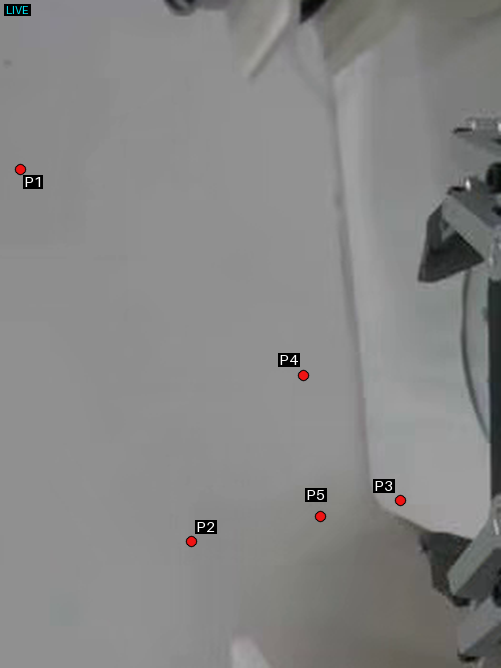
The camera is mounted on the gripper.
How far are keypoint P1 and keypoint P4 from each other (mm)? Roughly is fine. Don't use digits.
three hundred forty-nine millimetres
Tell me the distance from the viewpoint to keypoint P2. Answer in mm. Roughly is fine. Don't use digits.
six hundred sixty-nine millimetres
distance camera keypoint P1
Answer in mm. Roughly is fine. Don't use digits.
six hundred thirty-four millimetres
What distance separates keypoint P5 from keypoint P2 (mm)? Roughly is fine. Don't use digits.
one hundred fifty-four millimetres
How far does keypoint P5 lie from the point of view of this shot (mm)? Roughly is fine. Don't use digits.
seven hundred eight millimetres
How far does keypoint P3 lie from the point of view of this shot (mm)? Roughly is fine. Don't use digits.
six hundred fifty-one millimetres
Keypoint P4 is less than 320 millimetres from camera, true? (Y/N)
N
